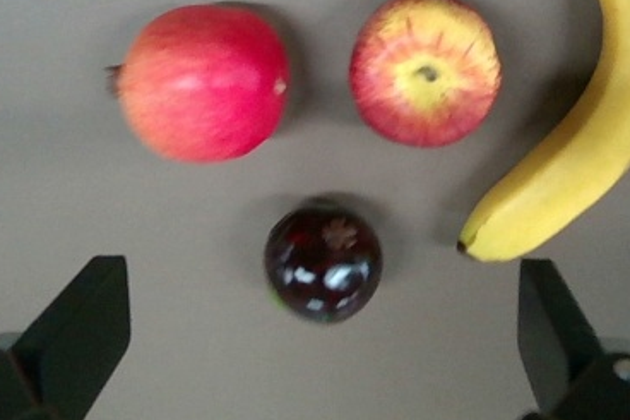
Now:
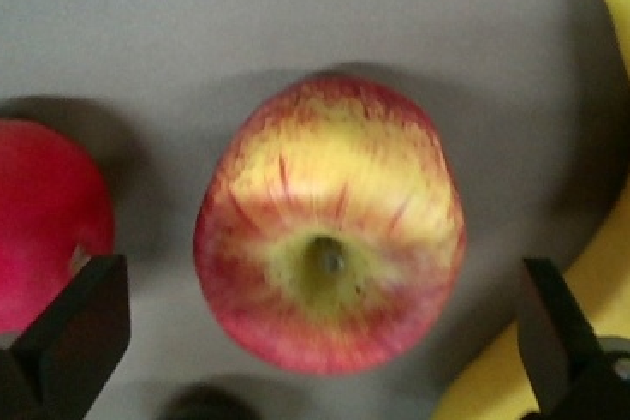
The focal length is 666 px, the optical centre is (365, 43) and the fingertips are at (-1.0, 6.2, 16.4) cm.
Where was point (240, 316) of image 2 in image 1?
[379, 105]
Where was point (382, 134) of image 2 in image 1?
[460, 11]
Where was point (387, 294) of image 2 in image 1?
[459, 96]
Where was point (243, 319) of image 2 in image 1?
[380, 107]
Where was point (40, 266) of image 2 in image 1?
[263, 83]
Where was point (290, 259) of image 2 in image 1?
[408, 75]
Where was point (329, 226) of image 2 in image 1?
[431, 54]
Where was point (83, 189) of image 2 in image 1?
[277, 49]
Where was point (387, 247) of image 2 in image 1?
[462, 67]
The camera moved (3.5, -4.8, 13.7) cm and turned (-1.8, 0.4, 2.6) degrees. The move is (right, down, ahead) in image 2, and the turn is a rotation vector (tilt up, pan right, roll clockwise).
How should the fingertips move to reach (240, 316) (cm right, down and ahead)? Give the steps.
Same point in image 1: (379, 105)
Lens distortion: small
With the camera's turn undone = (379, 105) rotated by (1.8, -0.4, -2.6) degrees = (377, 83)
Parallax in y = 83 - 316 = -233 px
Pixels from centre = 83 - 43 = 40 px
Depth = (focal length * move down - pixels from centre * move ahead) / parallax = (666 * (-4.8) - 40 * 13.7) / (-233) = (-3196.8 - 548) / (-233) = -3744.8 / (-233) = 16.1 cm
Right of the camera = (x - centre x) * depth / focal length = (240 - 365) * 16.1 / 666 = -3.0 cm
Down from the camera = (y - centre y) * depth / focal length = (316 - 43) * 16.1 / 666 = 6.6 cm
Offset = (right, down, depth) - fingertips = (-3.0, 6.6, 16.1) - (-1.0, 6.2, 16.4) = (-2.0, 0.4, -0.3) cm
Would the fingertips close on that exact spot? maybe
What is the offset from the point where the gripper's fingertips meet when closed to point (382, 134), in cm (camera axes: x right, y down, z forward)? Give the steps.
Same point in image 1: (460, 11)
Lens distortion: small
With the camera's turn undone = (460, 11) rotated by (1.8, -0.4, -2.6) degrees = (453, -14)
Parallax in y = -14 - 134 = -148 px
Pixels from centre = -14 - 43 = -57 px
Depth = (focal length * move down - pixels from centre * move ahead) / parallax = (666 * (-4.8) - (-57) * 13.7) / (-148) = (-3196.8 - (-780.9)) / (-148) = -2415.9 / (-148) = 16.3 cm
Right of the camera = (x - centre x) * depth / focal length = (382 - 365) * 16.3 / 666 = 0.4 cm
Down from the camera = (y - centre y) * depth / focal length = (134 - 43) * 16.3 / 666 = 2.2 cm
Offset = (right, down, depth) - fingertips = (0.4, 2.2, 16.3) - (-1.0, 6.2, 16.4) = (1.4, -4.0, -0.1) cm
Would the fingertips close on that exact spot? no
